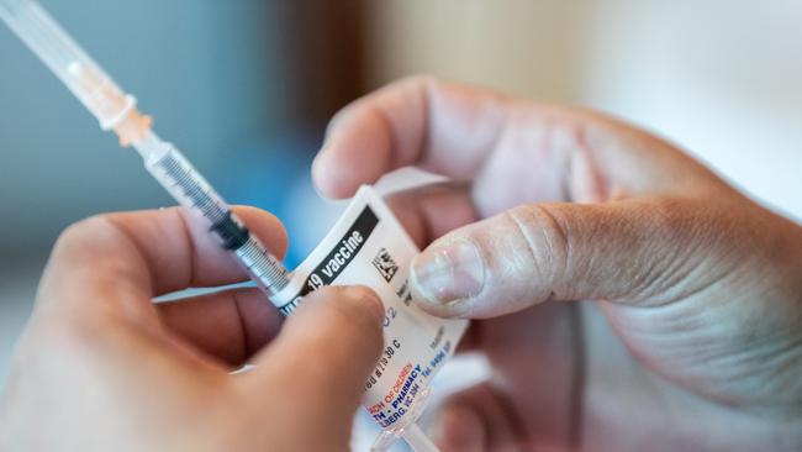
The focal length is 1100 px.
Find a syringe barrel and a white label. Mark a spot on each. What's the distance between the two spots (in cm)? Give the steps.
Syringe barrel: at (215, 216), depth ≈ 24.3 cm
White label: at (388, 276), depth ≈ 25.6 cm
Gap across the image ≈ 4.0 cm
Depth gap = 25.6 − 24.3 = 1.3 cm
Straight-line distance = √(gap across the image² + depth gap²) = √(4.0² + 1.3²) = 4.2 cm
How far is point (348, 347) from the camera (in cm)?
21.8
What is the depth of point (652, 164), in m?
0.298
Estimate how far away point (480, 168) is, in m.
0.334
